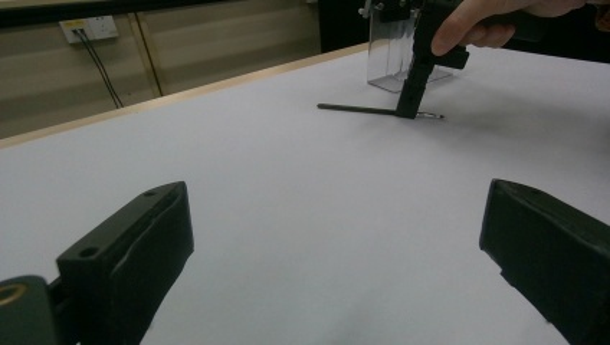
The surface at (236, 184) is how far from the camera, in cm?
About 27.2 cm.
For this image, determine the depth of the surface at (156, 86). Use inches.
Looks like 55.7 in.
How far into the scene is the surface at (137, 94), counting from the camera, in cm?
138.0 cm.
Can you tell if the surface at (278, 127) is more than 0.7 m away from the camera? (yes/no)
No.
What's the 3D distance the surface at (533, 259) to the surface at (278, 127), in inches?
That's roughly 11.8 in.
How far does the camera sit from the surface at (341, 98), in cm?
The depth is 41.4 cm.
